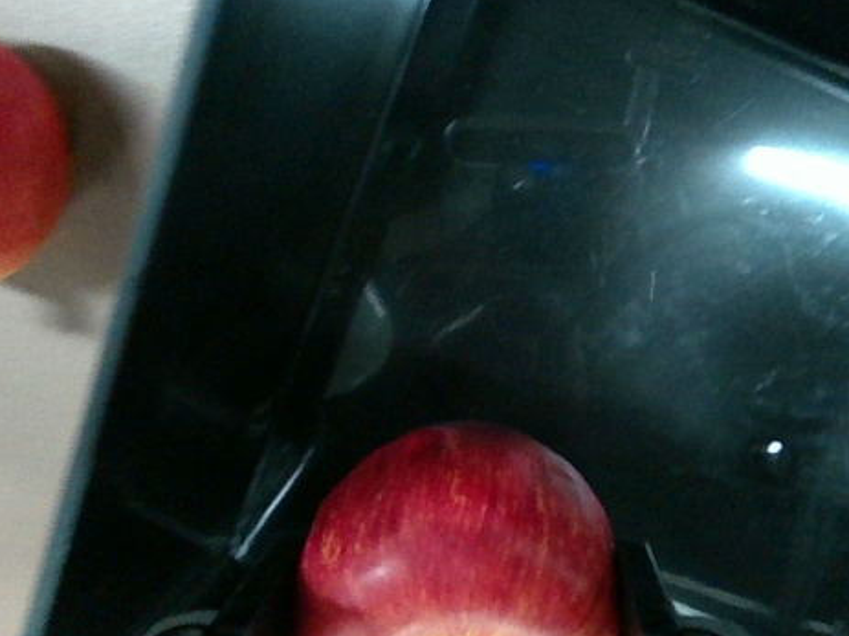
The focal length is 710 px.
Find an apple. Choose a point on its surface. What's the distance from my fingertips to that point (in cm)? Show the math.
Where the fingertips would meet: pixel (460, 593), depth ~ 16.4 cm
Apple: pixel (459, 633), depth ~ 12.5 cm
Forward = object depth - fingertip depth = 12.5 - 16.4 = -3.9 cm
Right of the fingertips ~ 0.2 cm
Down from the fingertips ~ -0.8 cm
Distance = sqrt(forward**2 + right**2 + down**2) = sqrt((-3.9)**2 + 0.2**2 + (-0.8)**2) = 4.0 cm
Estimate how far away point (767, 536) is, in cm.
22.8
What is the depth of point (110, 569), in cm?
16.2
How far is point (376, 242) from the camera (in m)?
0.213
